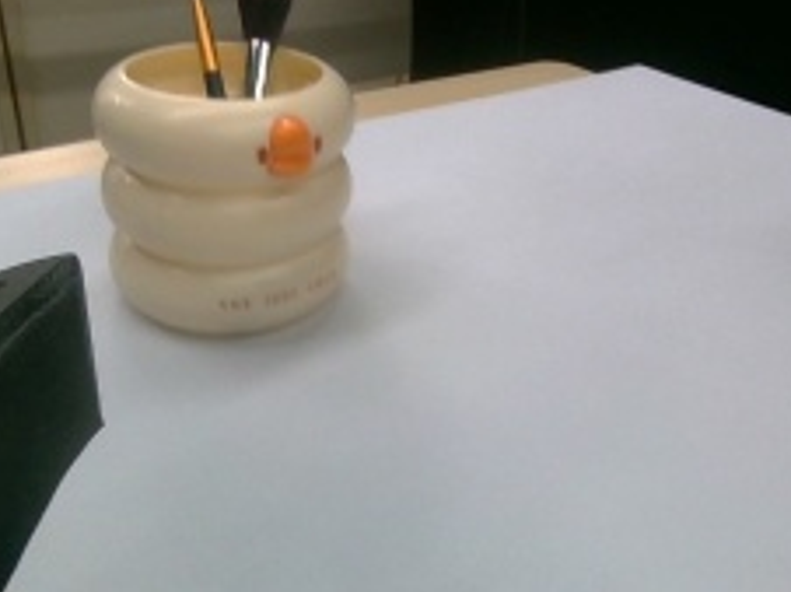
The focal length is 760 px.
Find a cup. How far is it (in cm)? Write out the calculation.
Location: (225, 180)
Edges: (104, 187), (348, 196)
Apparent span = √((348 − 104)² + (196 − 187)²) = 244 px
Real span ≈ 9.5 cm
Distance = focal length × real span ÷ apparent span = 760 × 9.5 ÷ 244 = 29.6 cm
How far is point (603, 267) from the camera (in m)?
0.378
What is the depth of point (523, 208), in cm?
43.0
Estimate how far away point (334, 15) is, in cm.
184.8
